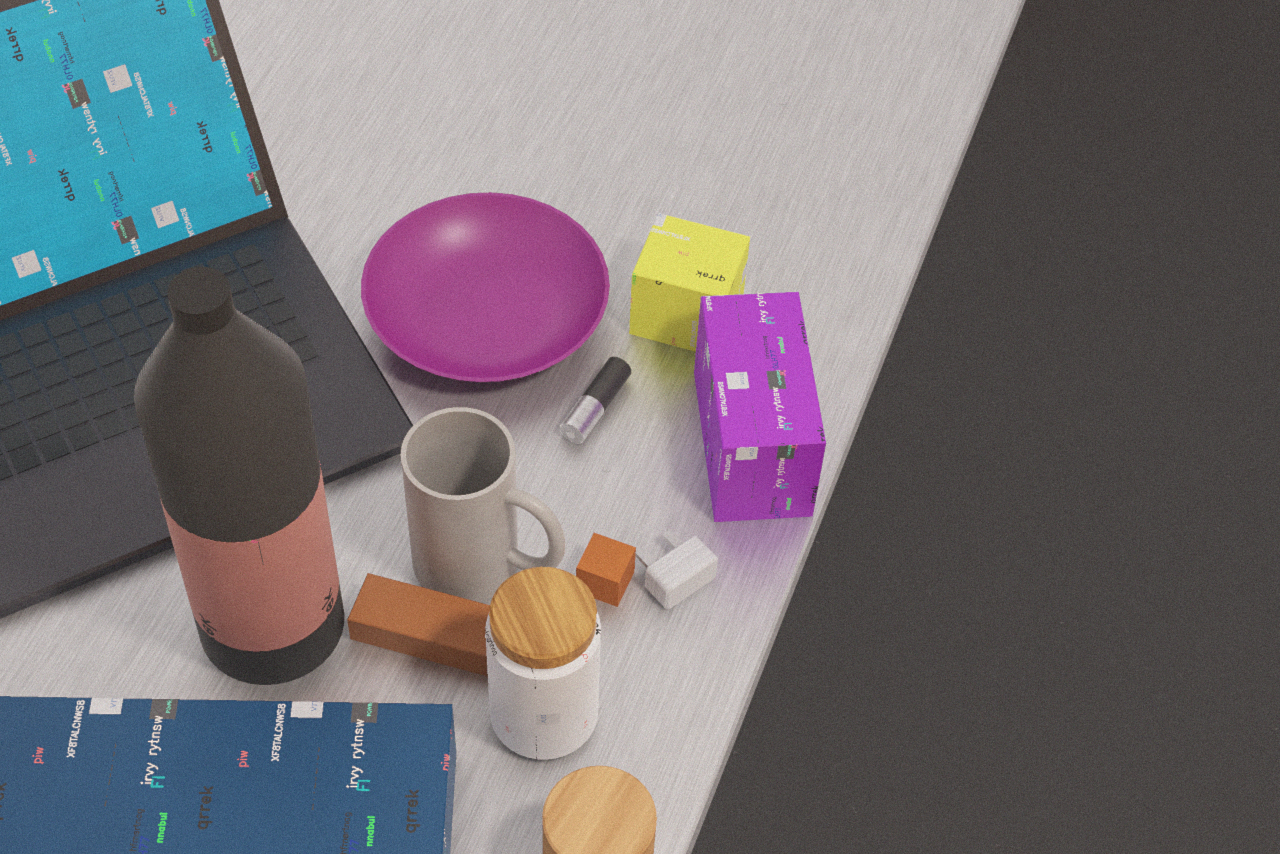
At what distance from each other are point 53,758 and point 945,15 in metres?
0.889

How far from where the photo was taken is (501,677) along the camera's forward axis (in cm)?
110.7

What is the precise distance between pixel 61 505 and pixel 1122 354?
1406 mm

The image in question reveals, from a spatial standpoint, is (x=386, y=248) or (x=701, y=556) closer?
(x=701, y=556)

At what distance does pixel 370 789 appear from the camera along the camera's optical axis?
1.090 metres

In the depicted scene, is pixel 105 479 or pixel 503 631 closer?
pixel 503 631

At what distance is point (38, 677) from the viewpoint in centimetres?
119.3

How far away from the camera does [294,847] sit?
106.9 cm

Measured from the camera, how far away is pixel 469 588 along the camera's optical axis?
1.220 m

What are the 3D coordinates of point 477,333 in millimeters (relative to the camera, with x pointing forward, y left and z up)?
(1356, 110, 63)

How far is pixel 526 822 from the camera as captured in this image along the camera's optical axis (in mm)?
1148

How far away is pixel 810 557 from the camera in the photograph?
2129mm

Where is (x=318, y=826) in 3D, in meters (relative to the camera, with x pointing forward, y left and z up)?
(1.076, 0.173, -0.215)

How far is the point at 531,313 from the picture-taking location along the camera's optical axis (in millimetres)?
1368

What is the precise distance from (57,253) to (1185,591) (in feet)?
4.182

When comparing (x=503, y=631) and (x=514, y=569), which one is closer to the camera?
(x=503, y=631)

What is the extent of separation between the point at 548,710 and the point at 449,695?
3.90 inches
